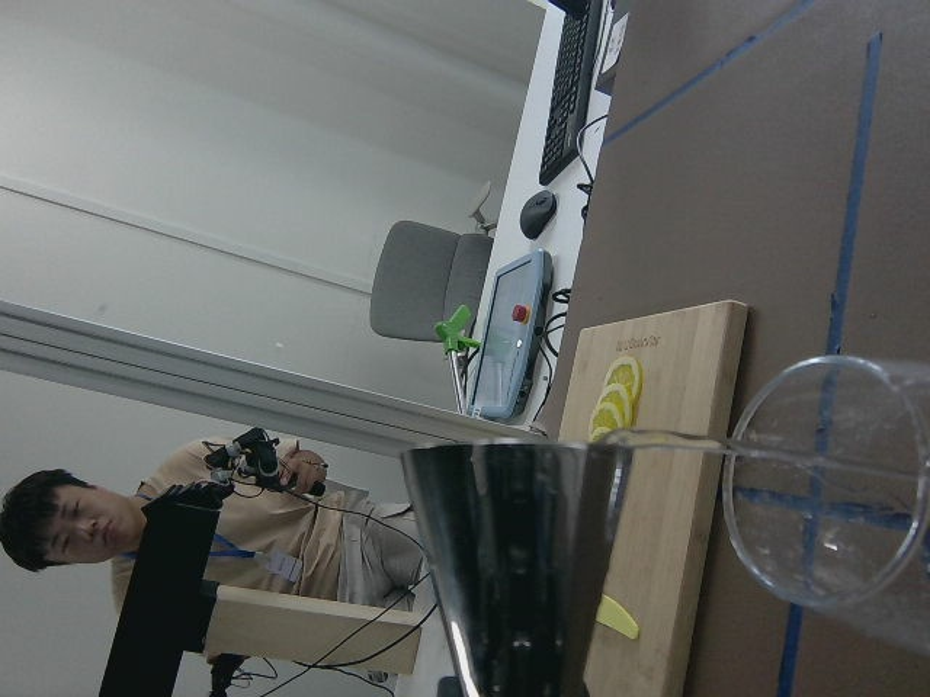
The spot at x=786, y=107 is 0 mm above the table.
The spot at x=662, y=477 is 16 mm above the table.
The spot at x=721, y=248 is 0 mm above the table.
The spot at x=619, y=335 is 16 mm above the table.
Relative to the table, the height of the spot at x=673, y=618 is 15 mm.
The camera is 336 mm above the table.
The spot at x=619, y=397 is 25 mm above the table.
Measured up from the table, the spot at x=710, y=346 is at 16 mm.
